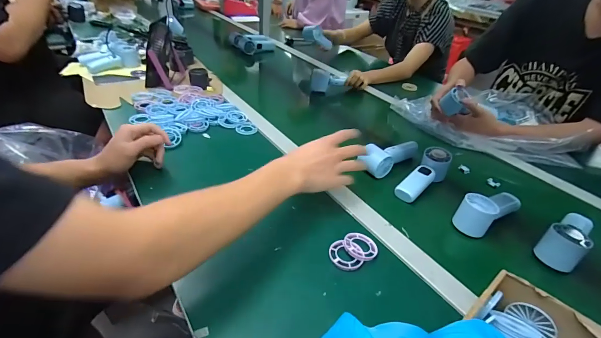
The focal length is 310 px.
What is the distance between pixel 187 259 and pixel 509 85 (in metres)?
1.026

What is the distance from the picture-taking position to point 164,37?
87.5 centimetres

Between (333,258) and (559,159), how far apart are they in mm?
606

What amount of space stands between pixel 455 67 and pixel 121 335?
1.144 m

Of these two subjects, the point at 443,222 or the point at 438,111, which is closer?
the point at 443,222

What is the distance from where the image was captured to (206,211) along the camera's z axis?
1.082 ft

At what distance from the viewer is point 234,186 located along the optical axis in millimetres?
383

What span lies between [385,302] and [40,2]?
4.508ft

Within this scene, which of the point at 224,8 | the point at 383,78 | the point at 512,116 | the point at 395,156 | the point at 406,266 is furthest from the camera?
the point at 224,8

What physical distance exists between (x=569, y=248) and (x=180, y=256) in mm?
542

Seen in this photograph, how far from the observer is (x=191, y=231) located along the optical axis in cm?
31.4

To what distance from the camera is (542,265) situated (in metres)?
0.492

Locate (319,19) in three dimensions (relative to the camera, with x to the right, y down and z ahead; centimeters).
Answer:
(10.1, -80.2, 167.2)

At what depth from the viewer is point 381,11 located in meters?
1.349

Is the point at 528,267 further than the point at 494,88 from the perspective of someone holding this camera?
No

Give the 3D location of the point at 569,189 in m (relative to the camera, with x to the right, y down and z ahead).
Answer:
(0.581, 0.044, 0.672)

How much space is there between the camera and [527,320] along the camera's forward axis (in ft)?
1.190

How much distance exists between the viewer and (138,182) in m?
0.566

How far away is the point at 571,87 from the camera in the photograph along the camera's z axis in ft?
2.686

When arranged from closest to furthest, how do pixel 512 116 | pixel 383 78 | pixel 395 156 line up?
pixel 395 156 < pixel 512 116 < pixel 383 78

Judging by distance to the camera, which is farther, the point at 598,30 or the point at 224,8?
the point at 224,8

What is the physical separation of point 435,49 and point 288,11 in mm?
1005

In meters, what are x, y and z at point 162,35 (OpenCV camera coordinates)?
(-0.385, -0.374, 0.870)
